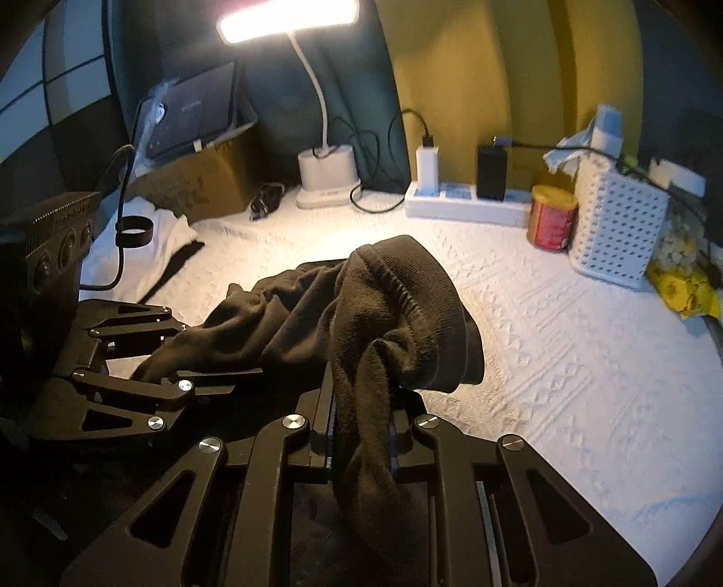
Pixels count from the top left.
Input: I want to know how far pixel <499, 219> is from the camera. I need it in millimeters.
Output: 305
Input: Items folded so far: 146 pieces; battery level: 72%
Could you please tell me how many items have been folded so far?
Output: So far, 146 pieces have been folded.
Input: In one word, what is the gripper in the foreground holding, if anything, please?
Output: Fabric
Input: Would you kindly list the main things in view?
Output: There is a lit lamp, a cardboard box, a power strip with plugs, a red container with a yellow lid, a white perforated basket, curtains, and dark fabric held by a black gripper.
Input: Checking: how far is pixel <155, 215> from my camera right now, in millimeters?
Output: 363
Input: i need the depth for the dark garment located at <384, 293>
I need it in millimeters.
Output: 108
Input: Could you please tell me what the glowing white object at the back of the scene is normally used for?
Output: Lighting up an area
